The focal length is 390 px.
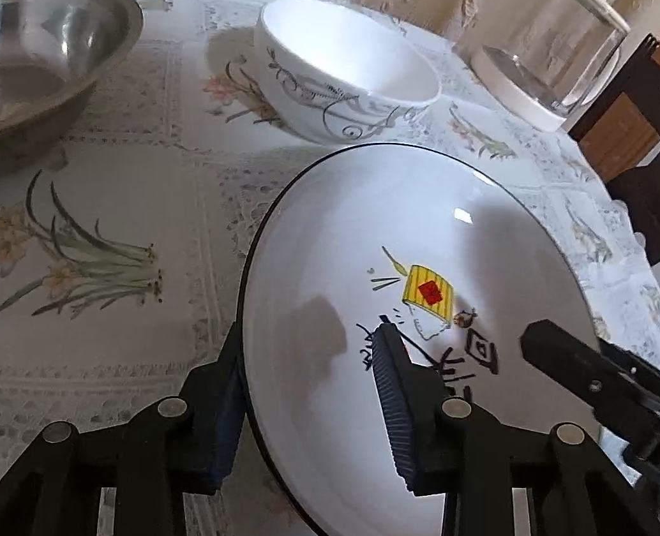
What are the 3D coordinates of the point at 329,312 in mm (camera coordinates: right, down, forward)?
(0, 17, 146)

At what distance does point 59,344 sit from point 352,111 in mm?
160

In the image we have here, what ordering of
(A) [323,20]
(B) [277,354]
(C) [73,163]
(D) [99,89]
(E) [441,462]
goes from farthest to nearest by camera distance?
(A) [323,20] → (D) [99,89] → (C) [73,163] → (B) [277,354] → (E) [441,462]

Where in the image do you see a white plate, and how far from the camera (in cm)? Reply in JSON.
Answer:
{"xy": [439, 233], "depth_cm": 18.2}

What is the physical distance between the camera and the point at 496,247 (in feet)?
0.615

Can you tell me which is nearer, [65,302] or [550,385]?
[65,302]

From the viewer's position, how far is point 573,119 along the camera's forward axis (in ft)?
1.635

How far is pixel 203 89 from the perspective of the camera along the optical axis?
205mm

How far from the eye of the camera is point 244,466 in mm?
118

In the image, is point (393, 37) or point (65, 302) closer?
point (65, 302)

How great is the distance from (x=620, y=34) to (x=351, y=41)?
0.353 m

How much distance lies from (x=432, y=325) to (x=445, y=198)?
6.0cm

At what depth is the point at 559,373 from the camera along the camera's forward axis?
0.132 m

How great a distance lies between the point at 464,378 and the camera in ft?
0.523

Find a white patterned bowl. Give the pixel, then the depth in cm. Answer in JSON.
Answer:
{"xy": [350, 54], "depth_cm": 23.8}

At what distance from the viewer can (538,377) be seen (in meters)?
0.168

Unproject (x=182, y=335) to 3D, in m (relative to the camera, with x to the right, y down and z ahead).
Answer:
(-0.053, 0.025, 0.133)

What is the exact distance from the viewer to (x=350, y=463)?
0.120 metres

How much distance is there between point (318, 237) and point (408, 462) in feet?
0.296
